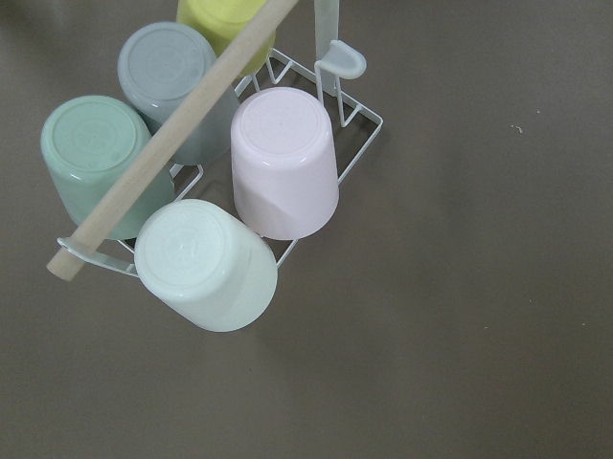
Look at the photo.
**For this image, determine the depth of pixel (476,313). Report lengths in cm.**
Somewhere near 38.1 centimeters.

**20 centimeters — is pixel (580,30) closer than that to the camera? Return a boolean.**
false

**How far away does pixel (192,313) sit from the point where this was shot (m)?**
0.248 meters.

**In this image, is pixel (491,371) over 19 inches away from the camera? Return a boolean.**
false

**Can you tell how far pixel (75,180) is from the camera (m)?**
0.237 meters or so.

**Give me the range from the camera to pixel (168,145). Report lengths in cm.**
Roughly 23.1 centimeters from the viewpoint.

